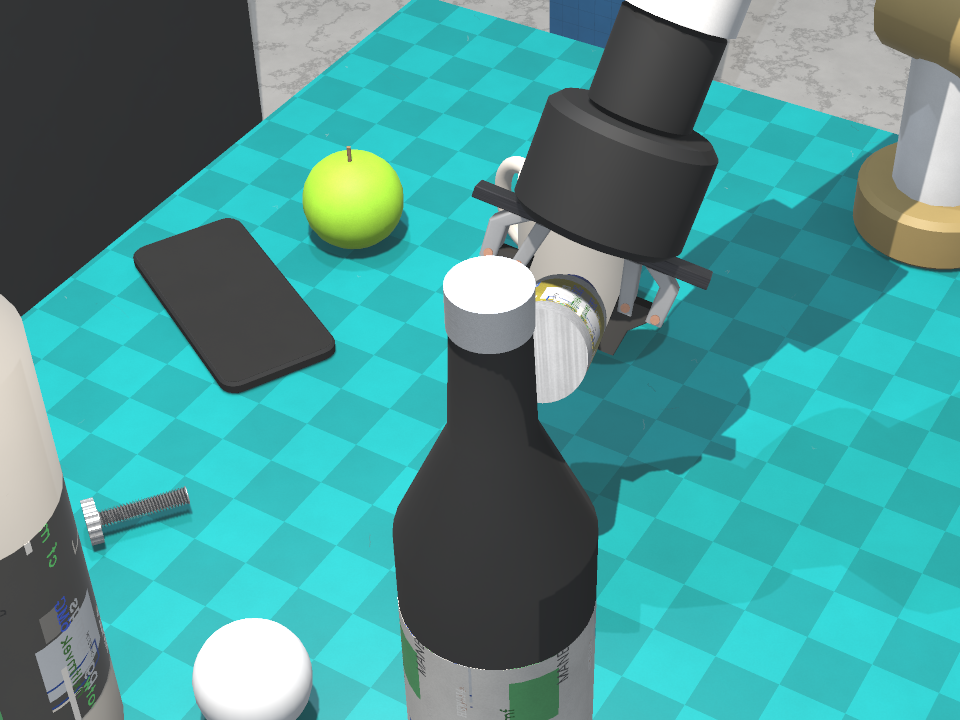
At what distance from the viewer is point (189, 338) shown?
3.256 ft

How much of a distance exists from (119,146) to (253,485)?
1.63 m

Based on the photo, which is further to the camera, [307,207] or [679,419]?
[307,207]

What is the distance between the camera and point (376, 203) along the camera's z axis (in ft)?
3.37

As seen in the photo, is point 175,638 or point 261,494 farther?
point 261,494

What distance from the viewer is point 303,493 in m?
0.91

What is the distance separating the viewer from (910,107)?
1001 millimetres

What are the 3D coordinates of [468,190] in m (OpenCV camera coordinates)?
(-0.007, -0.109, 1.106)

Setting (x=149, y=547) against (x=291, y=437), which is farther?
(x=291, y=437)

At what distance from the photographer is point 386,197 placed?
103.1 cm

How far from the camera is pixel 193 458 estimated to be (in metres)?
0.93

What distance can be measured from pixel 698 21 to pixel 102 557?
0.40 meters

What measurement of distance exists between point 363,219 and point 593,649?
1.398 feet

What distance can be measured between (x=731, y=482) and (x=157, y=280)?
0.37m

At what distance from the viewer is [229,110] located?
265.6cm

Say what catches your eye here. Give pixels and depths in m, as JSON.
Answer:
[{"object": "ball", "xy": [252, 673], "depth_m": 0.756}, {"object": "bolt", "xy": [128, 511], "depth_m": 0.879}]

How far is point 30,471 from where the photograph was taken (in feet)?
2.17

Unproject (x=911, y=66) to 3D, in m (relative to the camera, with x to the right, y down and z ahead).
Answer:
(0.250, -0.170, 0.993)
